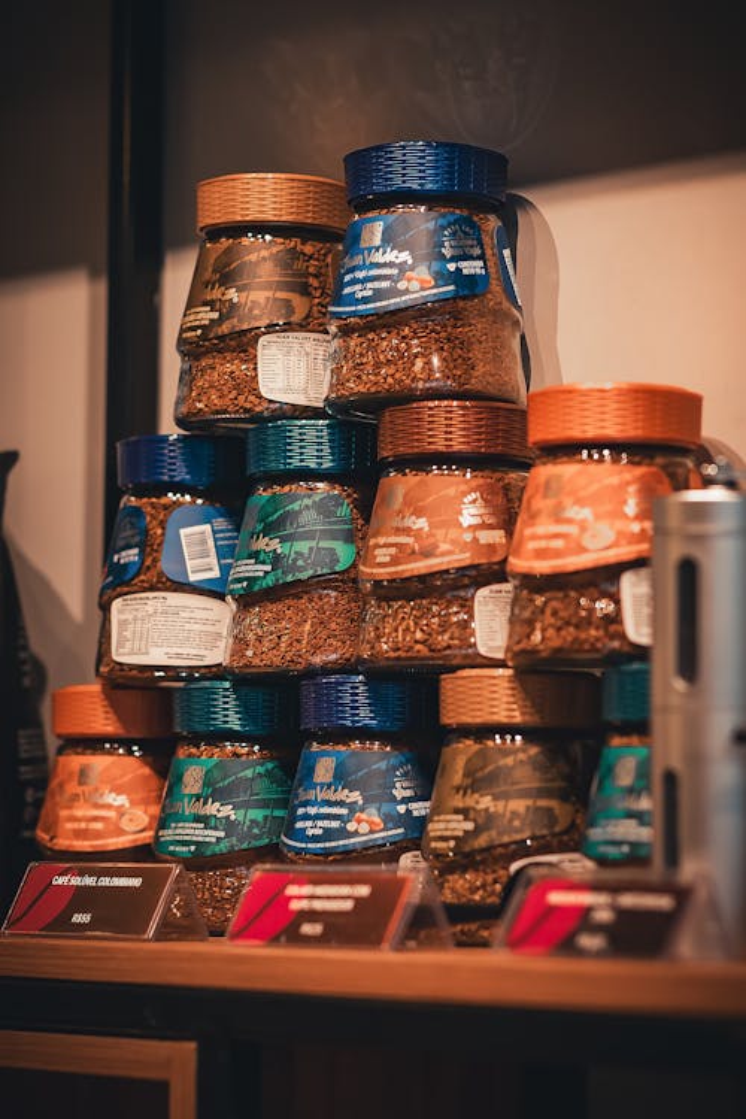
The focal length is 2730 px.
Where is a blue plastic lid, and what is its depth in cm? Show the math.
Pixel: (425, 170)
Endpoints: (345, 169), (506, 172)
Size in pixels = √((506 − 345)² + (172 − 169)²) = 161 px
Real size ≈ 7.5 cm
Distance from the camera = focal length × real size ÷ size in pixels = 2730 × 7.5 ÷ 161 = 127.2 cm
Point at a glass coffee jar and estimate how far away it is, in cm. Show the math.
Pixel: (596, 518)
Endpoints: (554, 664), (631, 384)
Size in pixels = √((631 − 554)² + (664 − 384)²) = 290 px
Real size ≈ 12.4 cm
Distance from the camera = focal length × real size ÷ size in pixels = 2730 × 12.4 ÷ 290 = 116.7 cm
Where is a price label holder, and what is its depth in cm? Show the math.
Pixel: (339, 907)
Endpoints: (237, 904), (443, 910)
Size in pixels = √((443 − 237)² + (910 − 904)²) = 206 px
Real size ≈ 8.5 cm
Distance from the camera = focal length × real size ÷ size in pixels = 2730 × 8.5 ÷ 206 = 112.6 cm
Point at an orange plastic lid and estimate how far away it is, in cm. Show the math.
Pixel: (613, 414)
Endpoints: (528, 414), (700, 415)
Size in pixels = √((700 − 528)² + (415 − 414)²) = 172 px
Real size ≈ 7.4 cm
Distance from the camera = focal length × real size ÷ size in pixels = 2730 × 7.4 ÷ 172 = 117.5 cm
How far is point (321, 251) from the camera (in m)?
1.34
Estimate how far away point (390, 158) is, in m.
1.28
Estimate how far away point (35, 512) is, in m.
1.63
